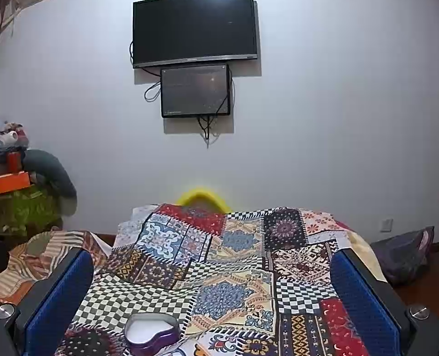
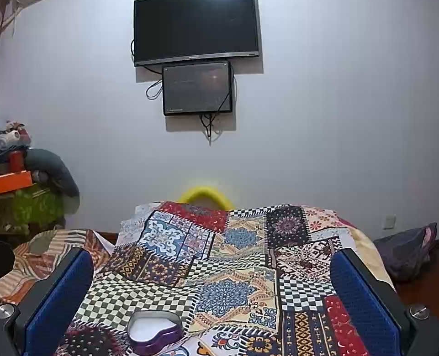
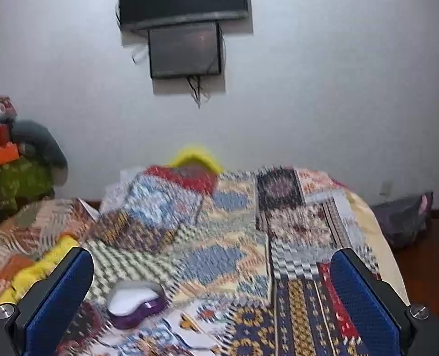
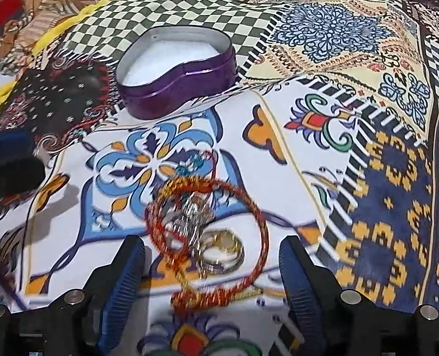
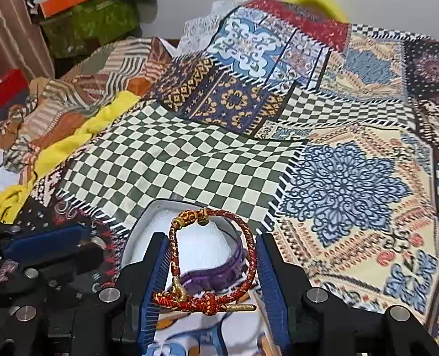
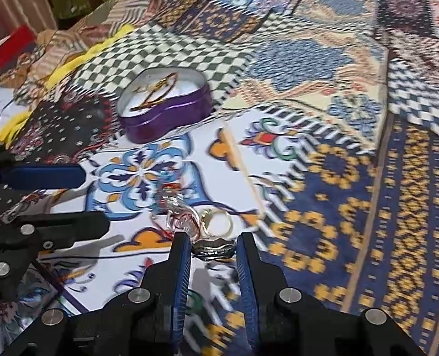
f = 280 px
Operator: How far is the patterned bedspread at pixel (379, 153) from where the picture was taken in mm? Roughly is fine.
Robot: 222 millimeters
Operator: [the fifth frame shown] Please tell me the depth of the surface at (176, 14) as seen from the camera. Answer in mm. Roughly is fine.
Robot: 1413 millimeters
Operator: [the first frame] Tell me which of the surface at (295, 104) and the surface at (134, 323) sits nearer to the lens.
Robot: the surface at (134, 323)
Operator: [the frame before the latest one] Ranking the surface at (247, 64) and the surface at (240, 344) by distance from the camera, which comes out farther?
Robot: the surface at (247, 64)
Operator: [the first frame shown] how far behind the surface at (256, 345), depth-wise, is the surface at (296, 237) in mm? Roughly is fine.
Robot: 497 millimeters
